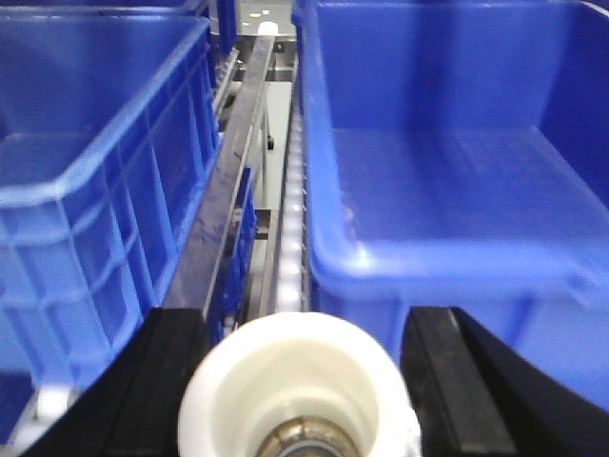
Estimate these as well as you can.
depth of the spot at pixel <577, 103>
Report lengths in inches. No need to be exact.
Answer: 22 inches
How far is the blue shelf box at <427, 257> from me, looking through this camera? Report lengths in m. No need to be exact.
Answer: 0.21 metres
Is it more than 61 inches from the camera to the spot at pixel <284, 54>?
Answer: No
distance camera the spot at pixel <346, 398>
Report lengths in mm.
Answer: 106 millimetres
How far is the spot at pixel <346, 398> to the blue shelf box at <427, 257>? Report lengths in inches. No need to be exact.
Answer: 5 inches
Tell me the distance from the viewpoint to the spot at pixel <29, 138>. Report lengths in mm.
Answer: 655 millimetres
